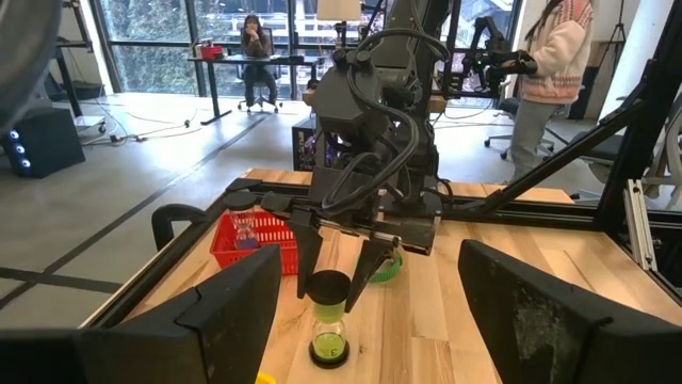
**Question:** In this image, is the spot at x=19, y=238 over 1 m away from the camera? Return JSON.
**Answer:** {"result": true}

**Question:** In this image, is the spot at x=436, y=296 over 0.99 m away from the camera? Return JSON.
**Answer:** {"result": false}

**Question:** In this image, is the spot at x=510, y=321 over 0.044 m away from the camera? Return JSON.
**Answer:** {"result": true}

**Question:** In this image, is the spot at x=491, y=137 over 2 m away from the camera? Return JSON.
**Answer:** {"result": true}

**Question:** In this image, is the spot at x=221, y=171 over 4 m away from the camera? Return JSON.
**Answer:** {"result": false}

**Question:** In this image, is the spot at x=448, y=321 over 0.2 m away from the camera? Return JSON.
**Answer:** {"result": true}

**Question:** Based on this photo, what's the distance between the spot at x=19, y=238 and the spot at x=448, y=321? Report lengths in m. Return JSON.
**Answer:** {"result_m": 2.73}

